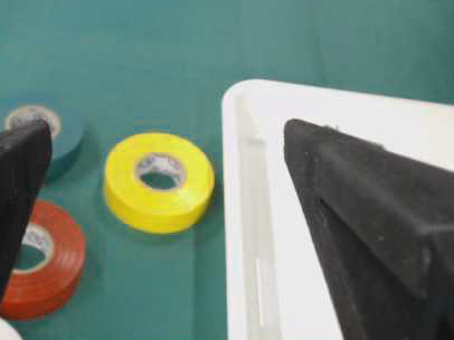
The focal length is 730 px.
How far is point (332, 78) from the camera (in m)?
0.609
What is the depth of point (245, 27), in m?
0.642
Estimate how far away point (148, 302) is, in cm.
42.4
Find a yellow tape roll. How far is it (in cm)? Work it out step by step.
Pixel: (154, 209)
Opposite edges: (104, 183), (213, 183)
Size in the image = 213 - 104 = 109 px
Physical size ~ 7.0 cm
Distance = focal length * physical size / size in the image = 730 * 7.0 / 109 = 46.9 cm
